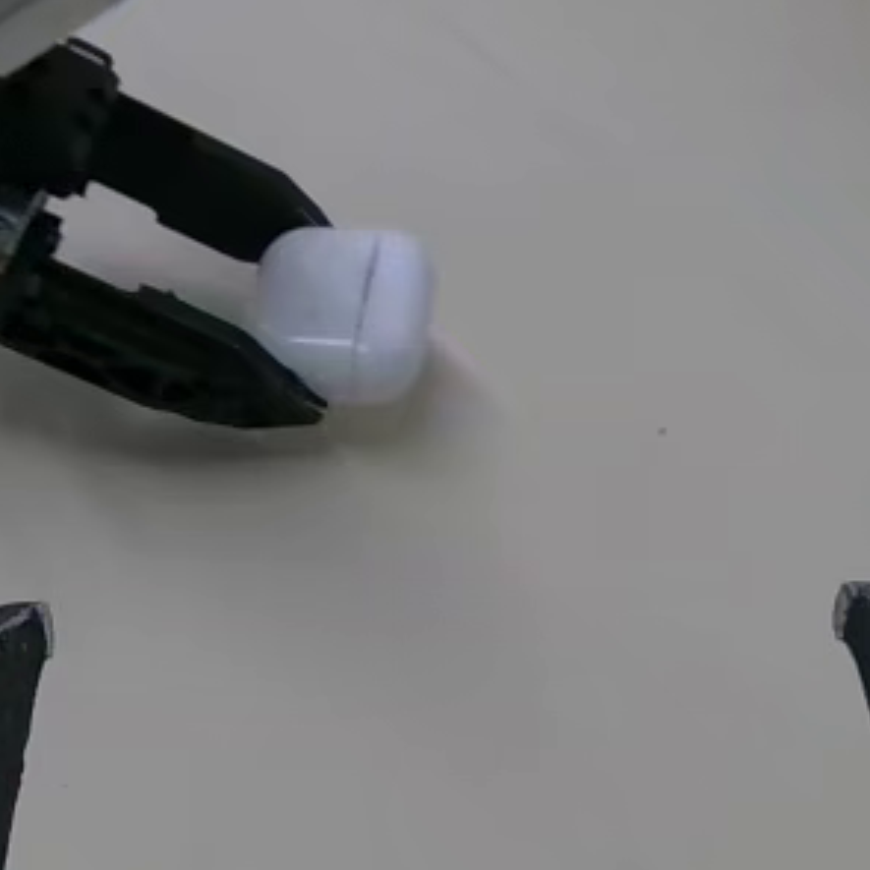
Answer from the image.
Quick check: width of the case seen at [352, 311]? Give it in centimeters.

approx. 4.4 cm

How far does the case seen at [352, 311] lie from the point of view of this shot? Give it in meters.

approx. 0.272 m

